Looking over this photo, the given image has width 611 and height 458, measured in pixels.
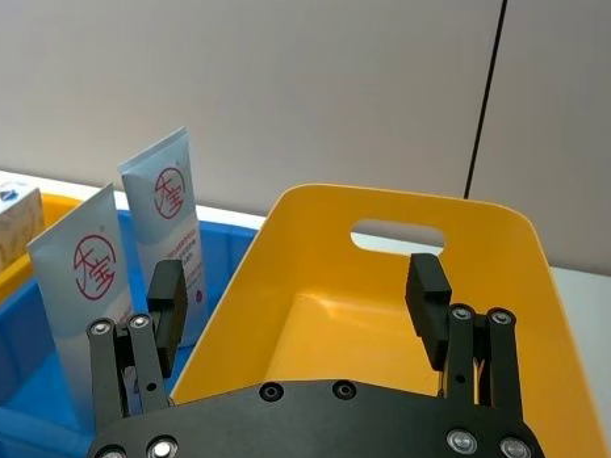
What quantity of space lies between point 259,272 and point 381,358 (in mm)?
131

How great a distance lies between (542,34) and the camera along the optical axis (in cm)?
42.6

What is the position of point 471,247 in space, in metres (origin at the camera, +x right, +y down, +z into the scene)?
(0.127, 0.014, 0.406)

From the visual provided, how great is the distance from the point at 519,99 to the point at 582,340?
0.215m

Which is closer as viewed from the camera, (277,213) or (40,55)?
(277,213)

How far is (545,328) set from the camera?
297 mm

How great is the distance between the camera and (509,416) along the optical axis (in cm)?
11.8

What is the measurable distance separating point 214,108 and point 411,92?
20.8 centimetres

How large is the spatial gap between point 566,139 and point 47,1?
0.539m

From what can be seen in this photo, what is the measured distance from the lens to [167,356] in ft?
0.480

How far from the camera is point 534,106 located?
18.11 inches

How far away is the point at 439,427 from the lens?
115 millimetres

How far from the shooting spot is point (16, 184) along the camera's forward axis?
445 millimetres

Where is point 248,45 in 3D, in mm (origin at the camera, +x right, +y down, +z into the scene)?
(-56, -181, 500)

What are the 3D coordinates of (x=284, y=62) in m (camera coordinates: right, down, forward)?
(-0.021, -0.163, 0.500)

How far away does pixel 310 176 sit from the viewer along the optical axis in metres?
0.569

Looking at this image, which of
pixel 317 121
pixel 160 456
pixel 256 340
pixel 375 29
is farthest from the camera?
pixel 317 121

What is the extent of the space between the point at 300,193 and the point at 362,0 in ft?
0.591

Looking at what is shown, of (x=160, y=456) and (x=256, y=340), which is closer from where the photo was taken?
(x=160, y=456)

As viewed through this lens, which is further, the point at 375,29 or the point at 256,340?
the point at 375,29

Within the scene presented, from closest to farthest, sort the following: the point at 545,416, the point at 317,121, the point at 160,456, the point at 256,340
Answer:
the point at 160,456, the point at 545,416, the point at 256,340, the point at 317,121

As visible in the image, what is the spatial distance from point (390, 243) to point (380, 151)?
11.2 centimetres

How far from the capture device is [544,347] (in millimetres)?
293
